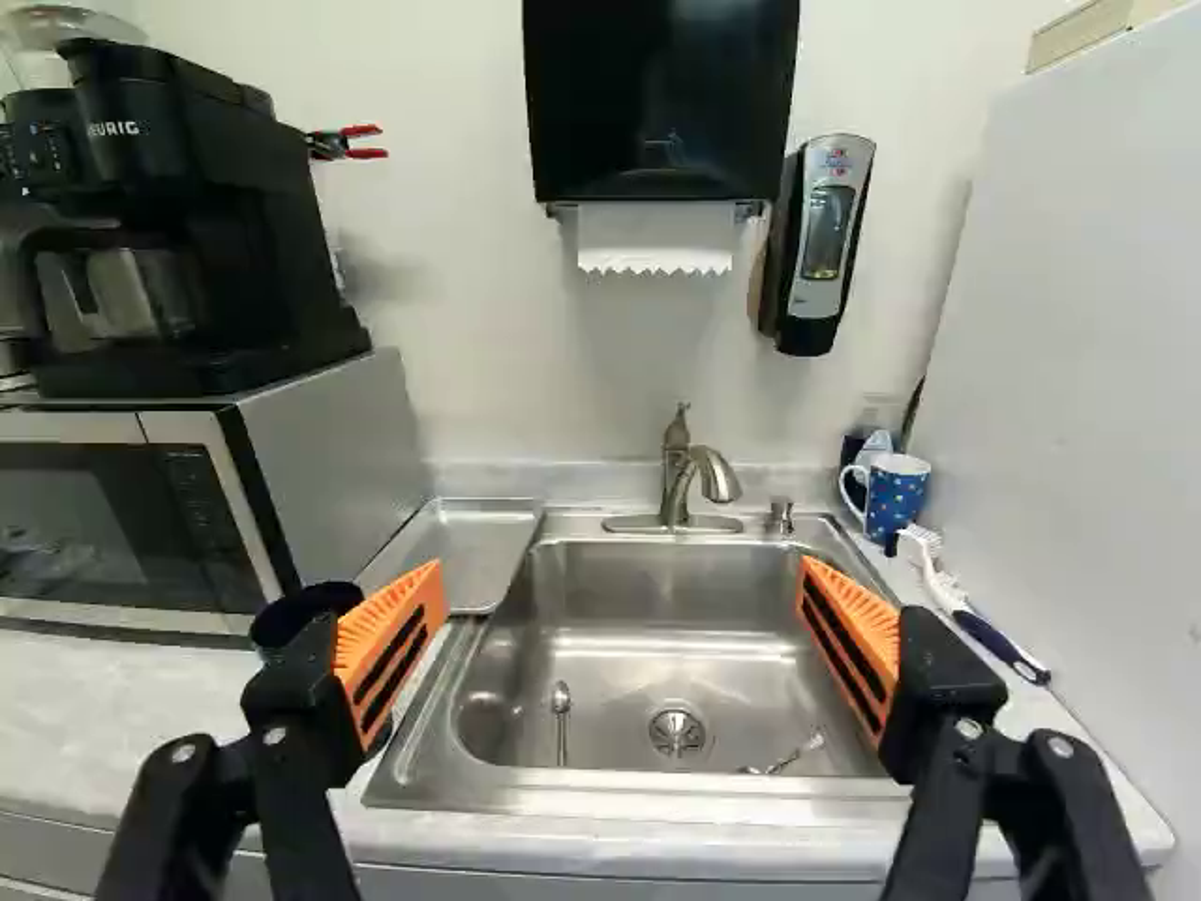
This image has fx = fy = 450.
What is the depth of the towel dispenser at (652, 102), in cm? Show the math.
Real size ≈ 28.8 cm
Edges: (528, 102), (789, 102)
Size in pixels = 789 - 528 = 261 px
Distance from the camera = focal length × real size / size in pixels = 450 × 28.8 / 261 = 49.7 cm
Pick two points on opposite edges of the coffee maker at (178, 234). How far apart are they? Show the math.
Real size ≈ 31.6 cm
Edges: (144, 47), (207, 393)
Size in pixels = √((207 - 144)² + (393 - 47)²) = 352 px
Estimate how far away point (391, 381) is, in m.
0.751
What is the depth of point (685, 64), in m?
0.472
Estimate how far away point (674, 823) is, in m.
0.396
